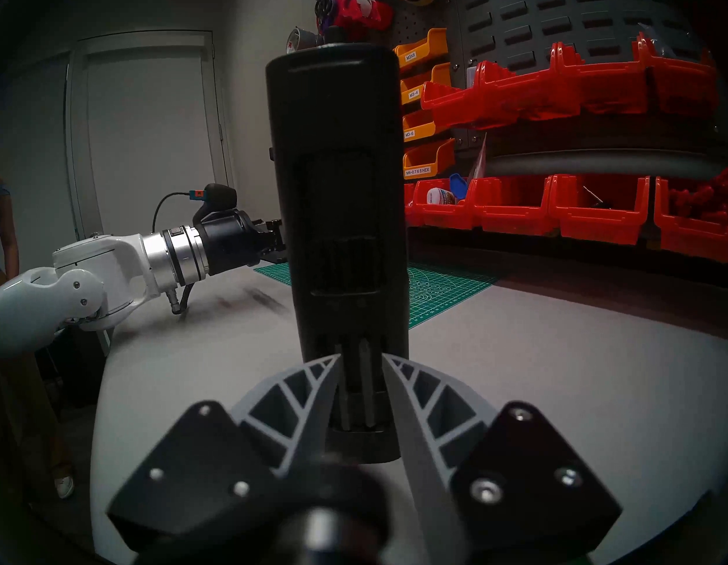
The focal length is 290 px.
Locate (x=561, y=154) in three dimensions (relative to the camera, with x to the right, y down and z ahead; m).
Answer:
(0.329, -0.213, 0.423)

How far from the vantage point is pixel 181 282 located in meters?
0.328

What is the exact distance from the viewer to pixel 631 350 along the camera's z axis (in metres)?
0.217

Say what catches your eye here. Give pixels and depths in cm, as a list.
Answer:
- screwdriver (341,194): 10.7 cm

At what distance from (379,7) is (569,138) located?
0.518 metres

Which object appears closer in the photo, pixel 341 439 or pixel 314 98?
pixel 314 98

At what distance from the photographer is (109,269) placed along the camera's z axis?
0.272 metres

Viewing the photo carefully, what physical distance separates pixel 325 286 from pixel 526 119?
52.2 cm

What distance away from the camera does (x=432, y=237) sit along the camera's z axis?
75.6 cm

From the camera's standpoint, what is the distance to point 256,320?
352 mm

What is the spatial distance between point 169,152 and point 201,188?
332mm

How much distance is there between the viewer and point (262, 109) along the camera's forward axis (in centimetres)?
146.1

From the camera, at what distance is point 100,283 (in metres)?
0.257

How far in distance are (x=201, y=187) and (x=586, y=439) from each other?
7.929ft

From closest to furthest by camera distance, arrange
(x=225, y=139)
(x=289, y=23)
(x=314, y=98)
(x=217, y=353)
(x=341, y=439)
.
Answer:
(x=314, y=98) → (x=341, y=439) → (x=217, y=353) → (x=289, y=23) → (x=225, y=139)

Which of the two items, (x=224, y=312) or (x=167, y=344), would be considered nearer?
(x=167, y=344)

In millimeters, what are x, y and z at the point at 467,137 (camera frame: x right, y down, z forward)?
(209, -293, 546)

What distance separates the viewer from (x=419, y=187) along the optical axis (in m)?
0.455
